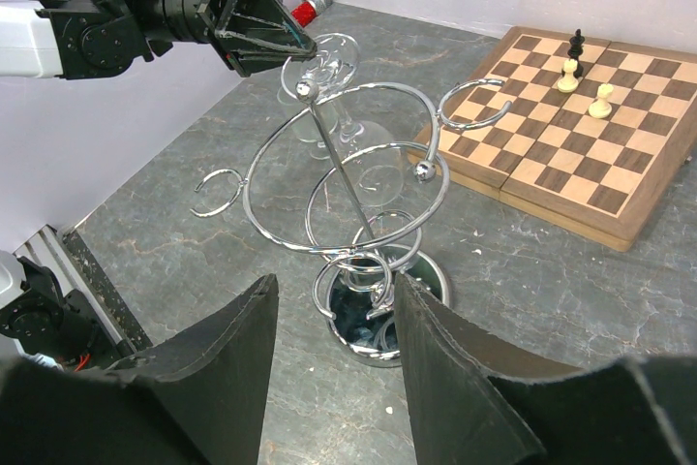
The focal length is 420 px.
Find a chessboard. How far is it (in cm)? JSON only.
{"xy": [578, 169], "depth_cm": 47.6}
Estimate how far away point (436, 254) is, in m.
0.501
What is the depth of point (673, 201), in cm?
44.8
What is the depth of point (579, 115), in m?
0.515
